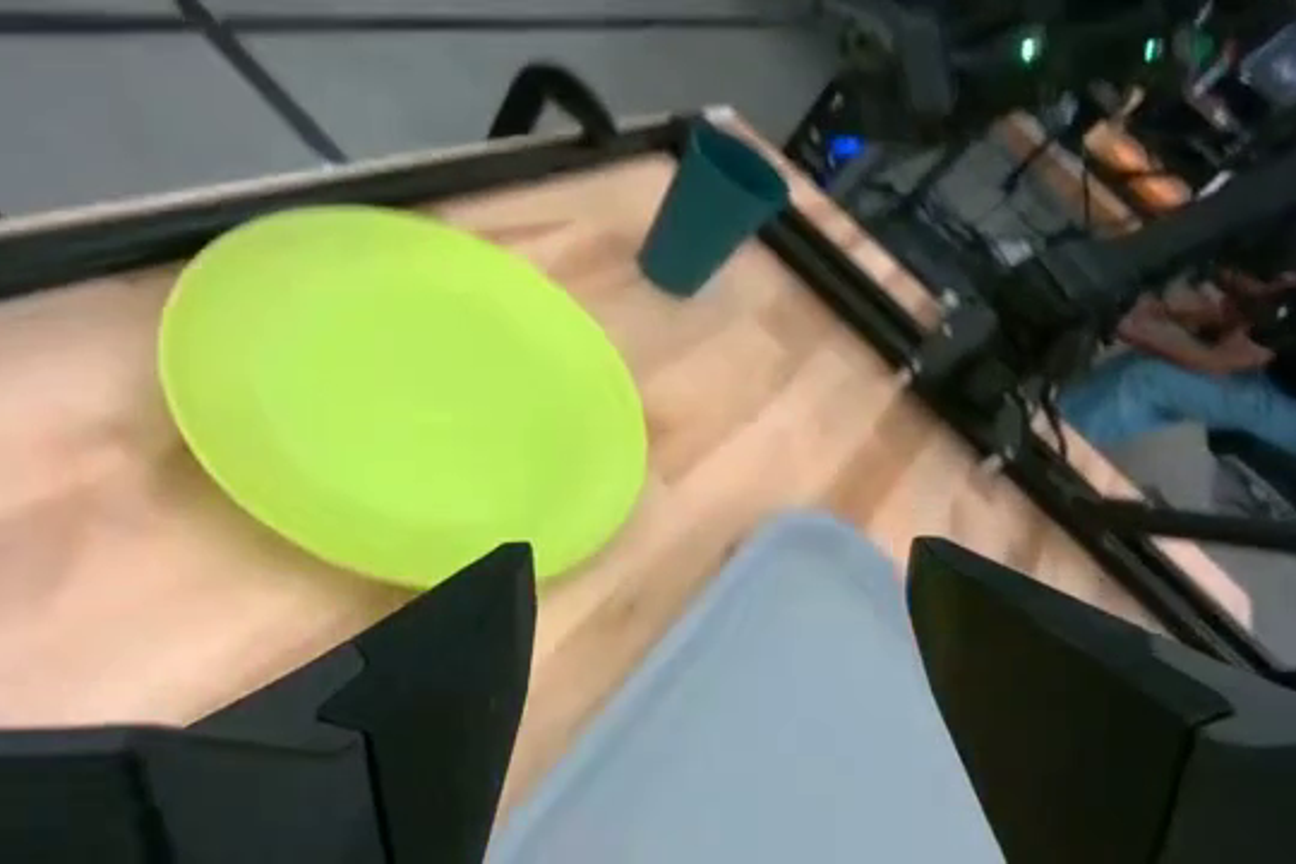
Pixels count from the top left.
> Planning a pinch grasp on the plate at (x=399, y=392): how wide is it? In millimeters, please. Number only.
243
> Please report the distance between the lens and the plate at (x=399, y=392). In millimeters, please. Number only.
408
